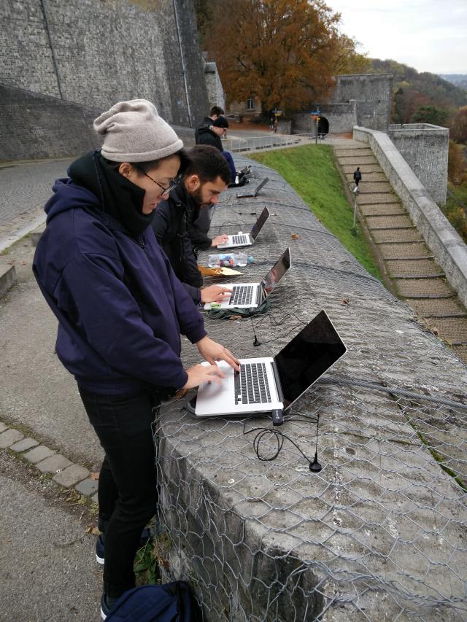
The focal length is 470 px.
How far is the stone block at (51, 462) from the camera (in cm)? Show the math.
Edges: (35, 465), (72, 462)
Physical size: about 26.4 cm
Size in pixels = sqrt((72 - 35)^2 + (465 - 462)^2) = 37 px
Distance = focal length * physical size / size in pixels = 470 * 26.4 / 37 = 335.4 cm
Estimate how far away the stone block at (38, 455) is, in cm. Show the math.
Edges: (26, 460), (49, 448)
Physical size: about 18.8 cm
Size in pixels = sqrt((49 - 26)^2 + (460 - 448)^2) = 26 px
Distance = focal length * physical size / size in pixels = 470 * 18.8 / 26 = 339.8 cm
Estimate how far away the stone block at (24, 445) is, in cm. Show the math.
Edges: (12, 450), (34, 439)
Physical size: about 19.0 cm
Size in pixels = sqrt((34 - 12)^2 + (450 - 439)^2) = 25 px
Distance = focal length * physical size / size in pixels = 470 * 19.0 / 25 = 357.2 cm
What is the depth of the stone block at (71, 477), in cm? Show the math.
Edges: (58, 484), (85, 468)
Physical size: about 22.5 cm
Size in pixels = sqrt((85 - 58)^2 + (484 - 468)^2) = 31 px
Distance = focal length * physical size / size in pixels = 470 * 22.5 / 31 = 341.1 cm
